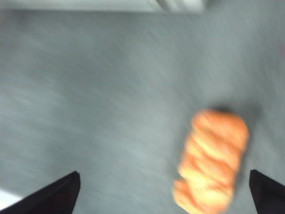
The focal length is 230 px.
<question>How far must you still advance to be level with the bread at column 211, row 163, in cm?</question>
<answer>9.5 cm</answer>
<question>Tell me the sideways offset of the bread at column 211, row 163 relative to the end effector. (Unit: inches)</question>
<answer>1.8 in to the right</answer>
